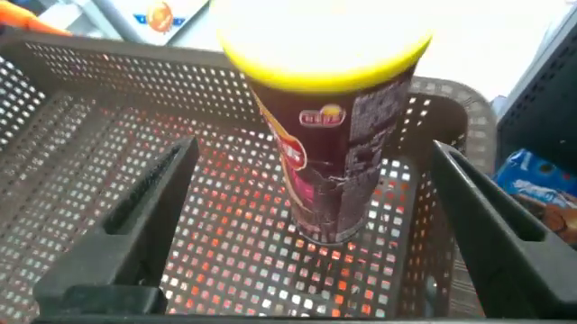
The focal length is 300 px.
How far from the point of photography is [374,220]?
26.8 cm

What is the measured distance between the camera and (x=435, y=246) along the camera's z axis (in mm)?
207

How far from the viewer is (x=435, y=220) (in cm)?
22.2
